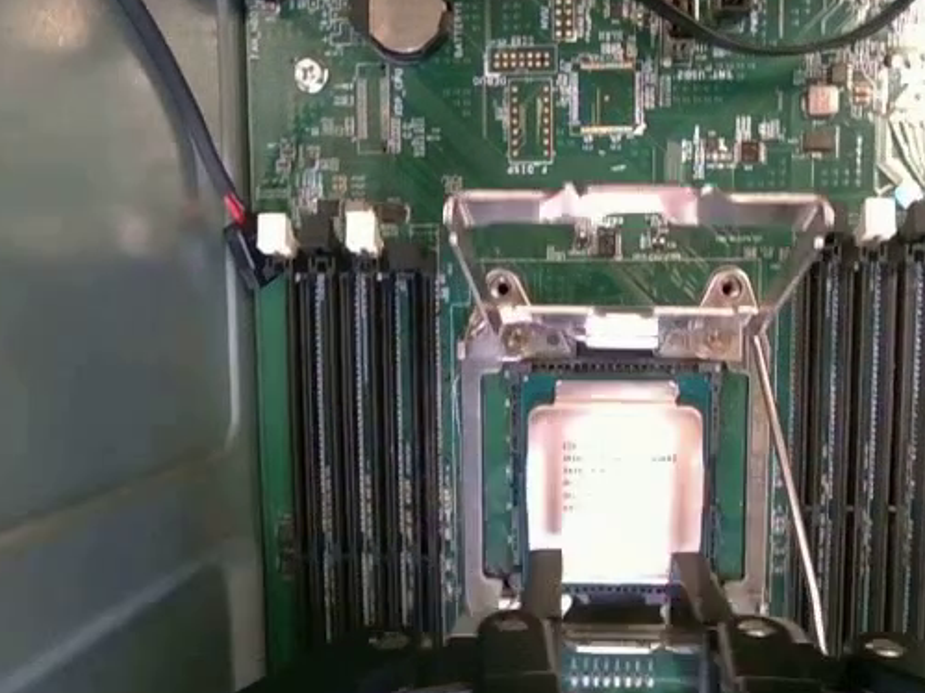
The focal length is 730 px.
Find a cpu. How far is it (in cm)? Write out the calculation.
Position in the image: (603, 486)
Edges: (614, 382), (614, 586)
Size in the image = 586 − 382 = 204 px
Physical size ≈ 5.1 cm
Distance from the camera = focal length × physical size ÷ size in the image = 730 × 5.1 ÷ 204 = 18.2 cm
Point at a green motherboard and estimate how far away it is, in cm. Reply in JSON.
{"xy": [469, 128], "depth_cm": 18.0}
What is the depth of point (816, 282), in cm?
17.6
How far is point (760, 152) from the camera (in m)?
0.177
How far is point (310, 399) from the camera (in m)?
0.184
